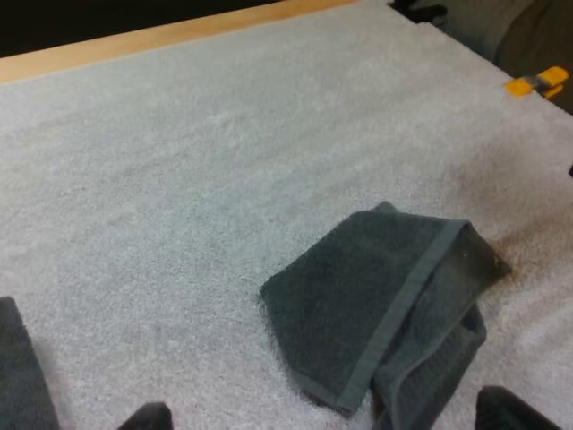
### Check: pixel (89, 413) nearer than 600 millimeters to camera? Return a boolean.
true

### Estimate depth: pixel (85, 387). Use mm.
313

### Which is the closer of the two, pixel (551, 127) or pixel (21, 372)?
pixel (21, 372)

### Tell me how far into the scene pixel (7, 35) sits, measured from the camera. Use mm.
531

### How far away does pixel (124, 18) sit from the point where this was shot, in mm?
594

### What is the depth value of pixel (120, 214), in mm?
393

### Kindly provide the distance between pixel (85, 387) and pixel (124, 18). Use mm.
428

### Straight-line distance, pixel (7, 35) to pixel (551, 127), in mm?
579

